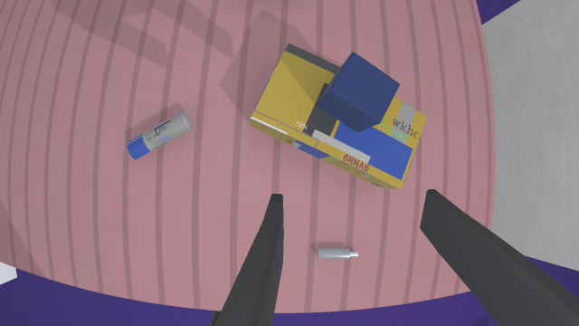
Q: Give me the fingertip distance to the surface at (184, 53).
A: 0.260 m
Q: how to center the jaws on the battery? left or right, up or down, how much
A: left: 0.159 m; up: 0.006 m
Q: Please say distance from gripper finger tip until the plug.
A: 0.173 m
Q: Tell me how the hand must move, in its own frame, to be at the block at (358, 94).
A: right: 0.018 m; up: 0.047 m; forward: 0.086 m
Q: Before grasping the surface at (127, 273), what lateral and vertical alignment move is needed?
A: left: 0.216 m; down: 0.143 m
